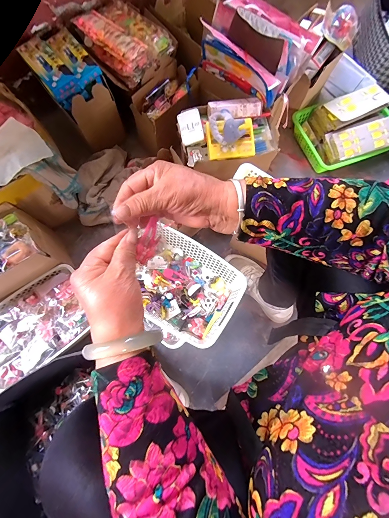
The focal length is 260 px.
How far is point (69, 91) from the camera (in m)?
0.697
